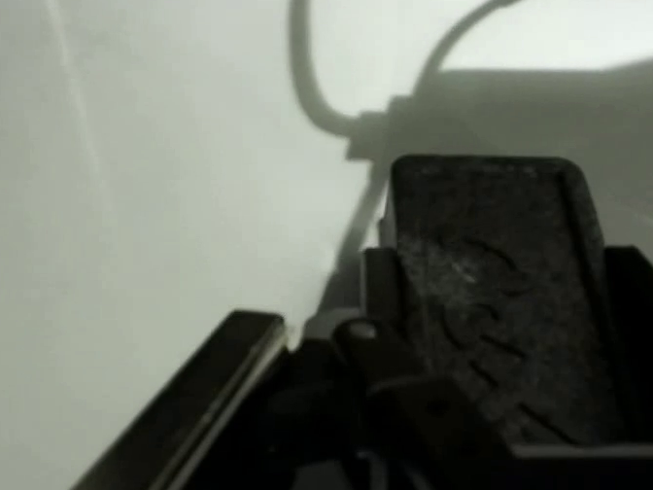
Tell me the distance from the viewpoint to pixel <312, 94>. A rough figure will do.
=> approximately 10 inches
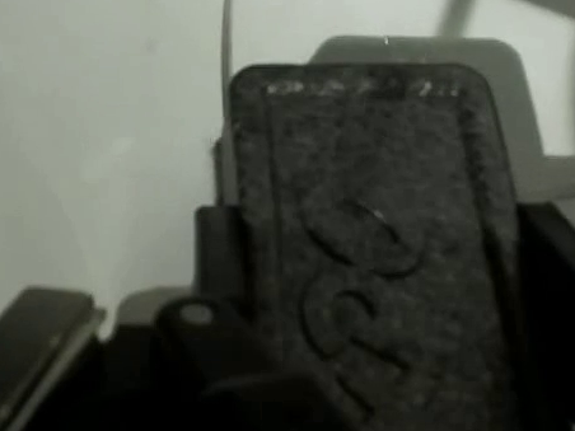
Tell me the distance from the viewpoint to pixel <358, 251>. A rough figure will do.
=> approximately 6 inches
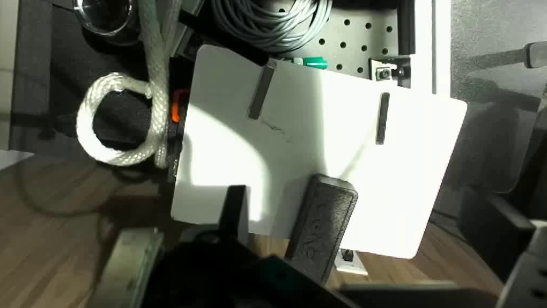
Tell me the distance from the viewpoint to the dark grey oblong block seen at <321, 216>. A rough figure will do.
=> approximately 17 inches
